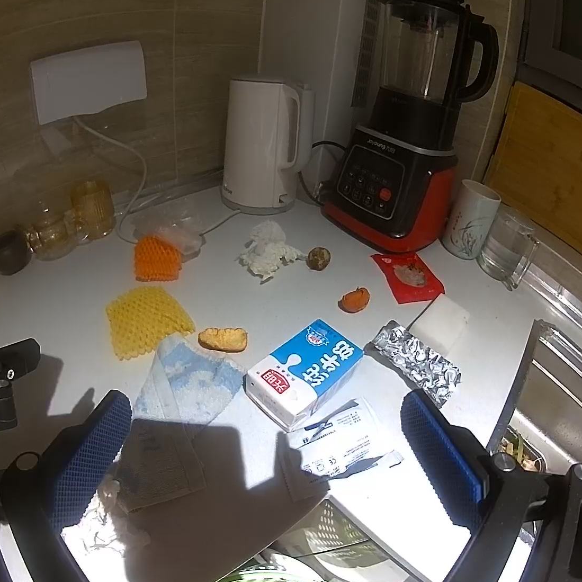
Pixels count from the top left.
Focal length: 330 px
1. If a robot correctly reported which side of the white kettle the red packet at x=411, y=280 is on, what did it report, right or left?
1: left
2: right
2
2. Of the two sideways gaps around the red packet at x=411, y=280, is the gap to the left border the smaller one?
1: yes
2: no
2
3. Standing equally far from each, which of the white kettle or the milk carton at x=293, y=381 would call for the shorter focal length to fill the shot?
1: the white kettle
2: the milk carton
1
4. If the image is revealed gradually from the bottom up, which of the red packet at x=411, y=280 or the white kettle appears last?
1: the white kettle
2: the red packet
1
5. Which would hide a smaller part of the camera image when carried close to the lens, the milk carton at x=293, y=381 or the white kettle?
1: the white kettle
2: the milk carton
2
